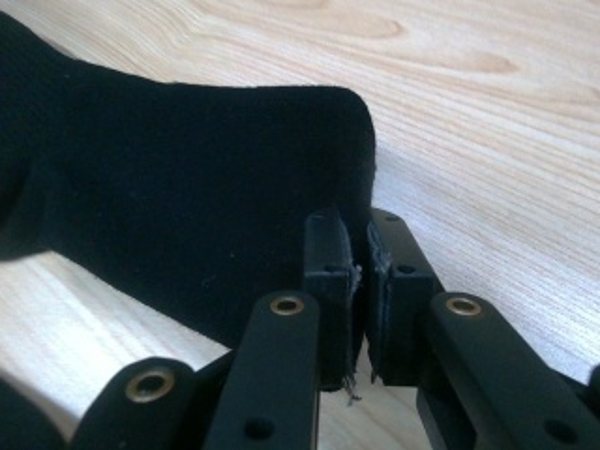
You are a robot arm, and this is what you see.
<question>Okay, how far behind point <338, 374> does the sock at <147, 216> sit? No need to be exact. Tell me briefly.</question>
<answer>In this image, the sock at <147, 216> is behind point <338, 374> by roughly 0.06 meters.</answer>
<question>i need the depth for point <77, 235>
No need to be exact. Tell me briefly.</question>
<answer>The camera sees point <77, 235> at a depth of 0.14 meters.</answer>
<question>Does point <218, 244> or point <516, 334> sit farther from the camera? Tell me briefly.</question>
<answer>Given point <218, 244> and point <516, 334>, the farther one from the lens is point <218, 244>.</answer>
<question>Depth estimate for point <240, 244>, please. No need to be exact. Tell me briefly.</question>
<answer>Seen from the camera, point <240, 244> lies at a depth of 0.12 meters.</answer>
